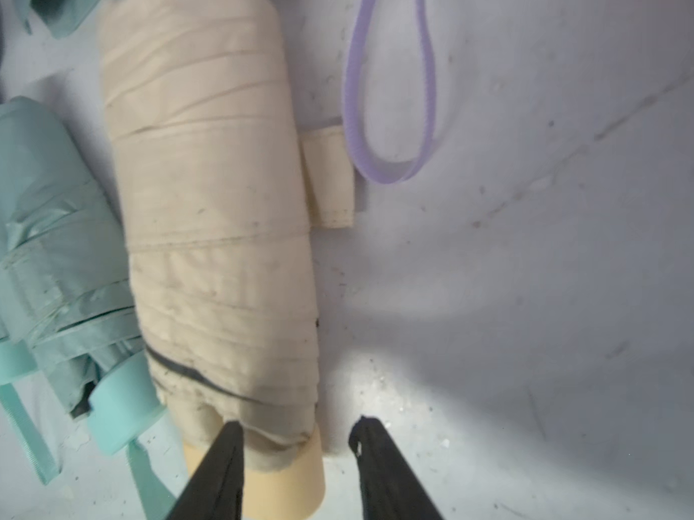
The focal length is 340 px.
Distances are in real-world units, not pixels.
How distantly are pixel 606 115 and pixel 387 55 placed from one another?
0.189ft

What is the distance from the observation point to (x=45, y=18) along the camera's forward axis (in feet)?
0.485

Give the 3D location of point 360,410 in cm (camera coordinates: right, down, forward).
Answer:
(0.4, 5.1, 12.7)

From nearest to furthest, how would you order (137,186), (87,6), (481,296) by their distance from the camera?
1. (137,186)
2. (481,296)
3. (87,6)

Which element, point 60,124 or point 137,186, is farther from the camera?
point 60,124

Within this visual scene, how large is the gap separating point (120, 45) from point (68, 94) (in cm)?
11.7

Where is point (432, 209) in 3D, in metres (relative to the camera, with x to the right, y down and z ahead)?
(0.025, -0.015, 0.108)

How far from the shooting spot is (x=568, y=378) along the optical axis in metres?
0.103

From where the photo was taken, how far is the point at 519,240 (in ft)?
0.334

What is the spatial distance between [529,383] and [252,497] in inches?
3.59

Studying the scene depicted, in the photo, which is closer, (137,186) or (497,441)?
(137,186)

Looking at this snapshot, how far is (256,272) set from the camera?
0.297ft

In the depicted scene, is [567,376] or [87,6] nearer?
[567,376]

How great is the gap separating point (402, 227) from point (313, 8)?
0.238ft

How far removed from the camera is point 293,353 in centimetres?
10.1

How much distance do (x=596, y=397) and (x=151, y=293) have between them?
12.6cm

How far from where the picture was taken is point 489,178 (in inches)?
3.99

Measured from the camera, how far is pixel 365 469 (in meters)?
0.091

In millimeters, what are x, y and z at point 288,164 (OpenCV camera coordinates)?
(-17, -25, 93)

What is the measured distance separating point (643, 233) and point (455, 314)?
4.8 cm

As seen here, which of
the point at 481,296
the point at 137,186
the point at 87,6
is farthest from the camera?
the point at 87,6

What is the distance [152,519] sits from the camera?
13.9 centimetres

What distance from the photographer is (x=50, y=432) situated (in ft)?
0.685
